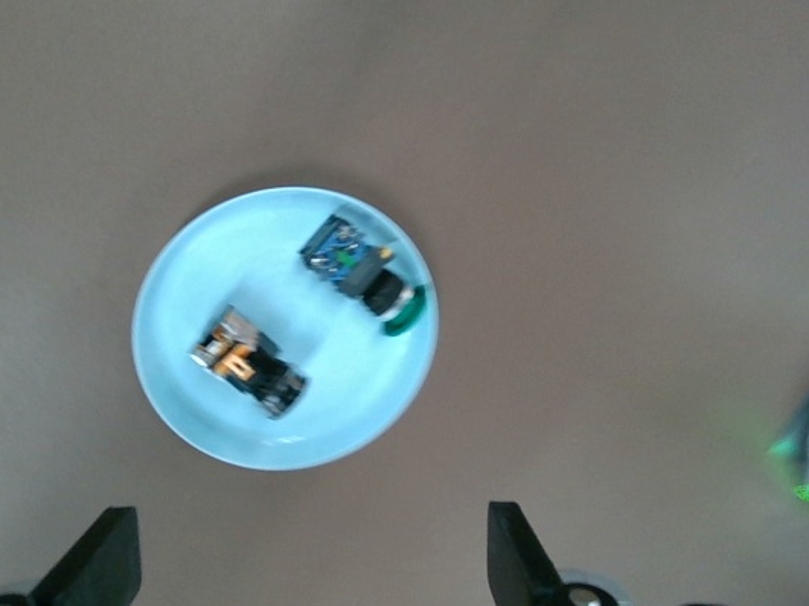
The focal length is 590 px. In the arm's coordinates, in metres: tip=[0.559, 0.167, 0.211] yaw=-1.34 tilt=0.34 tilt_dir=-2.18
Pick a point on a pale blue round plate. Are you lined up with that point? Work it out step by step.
Pale blue round plate: pixel (235, 256)
Going straight down, the gripper lands at: (256, 282)
Error right in the image: about -0.011 m
Error up in the image: about 0.017 m
Image right, in the arm's axes = (cos(yaw), sin(yaw)) = (cos(-1.34), sin(-1.34)) = (0.229, -0.973)
Image up, in the arm's axes = (-sin(yaw), cos(yaw)) = (0.973, 0.229)
Move = error right * image right + error up * image up = -0.011 * (0.229, -0.973) + 0.017 * (0.973, 0.229) = (0.014, 0.015) m
New position = tip + move = (0.559, 0.167) + (0.014, 0.015) = (0.573, 0.182) m
Length of the move = sqrt(0.014^2 + 0.015^2) = 0.021 m
Lined up (within 0.02 m)? 0.021 >= 0.02, so no
